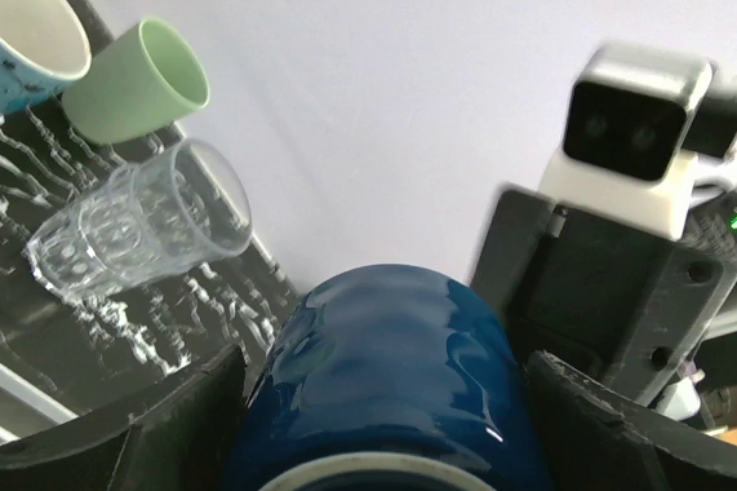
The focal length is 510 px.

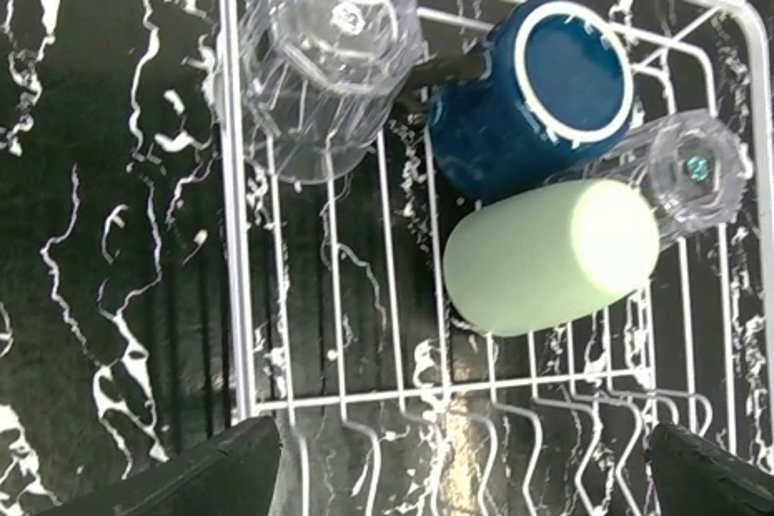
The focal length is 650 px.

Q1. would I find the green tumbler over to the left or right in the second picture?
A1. Right.

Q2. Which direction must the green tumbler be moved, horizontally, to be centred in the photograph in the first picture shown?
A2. Right.

